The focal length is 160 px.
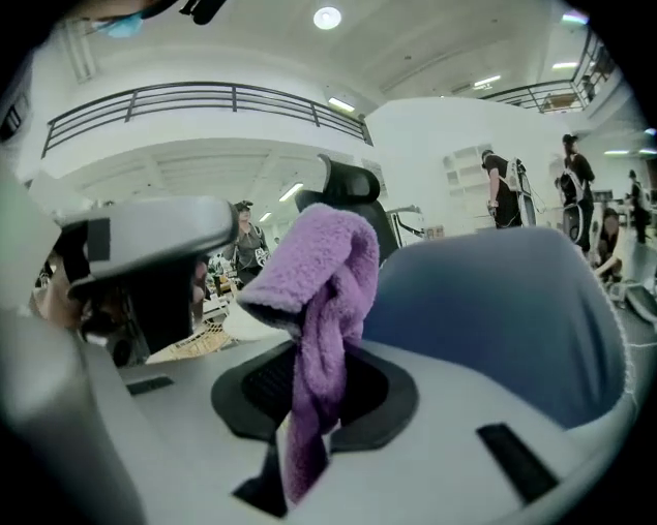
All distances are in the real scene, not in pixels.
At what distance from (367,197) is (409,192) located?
2683 mm

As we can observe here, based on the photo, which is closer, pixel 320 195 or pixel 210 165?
pixel 320 195

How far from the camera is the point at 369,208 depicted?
0.579m

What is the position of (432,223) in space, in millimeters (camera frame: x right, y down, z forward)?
(1859, -681, 2446)

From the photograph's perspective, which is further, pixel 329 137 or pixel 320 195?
pixel 329 137

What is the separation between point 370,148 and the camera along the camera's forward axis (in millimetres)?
2713

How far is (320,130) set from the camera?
1.951m

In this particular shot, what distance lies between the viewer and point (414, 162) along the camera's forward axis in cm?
233.0

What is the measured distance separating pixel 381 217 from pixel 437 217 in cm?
247.4

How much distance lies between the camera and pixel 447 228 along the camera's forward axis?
7.447ft

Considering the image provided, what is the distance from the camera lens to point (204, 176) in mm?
1970

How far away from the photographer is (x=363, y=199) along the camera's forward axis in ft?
1.791

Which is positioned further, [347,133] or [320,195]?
[347,133]

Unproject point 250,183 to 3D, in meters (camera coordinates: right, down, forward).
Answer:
(-1.613, -1.662, 2.832)

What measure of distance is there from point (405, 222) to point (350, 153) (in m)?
1.564

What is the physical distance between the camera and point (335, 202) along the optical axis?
462mm

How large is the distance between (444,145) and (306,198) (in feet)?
9.799
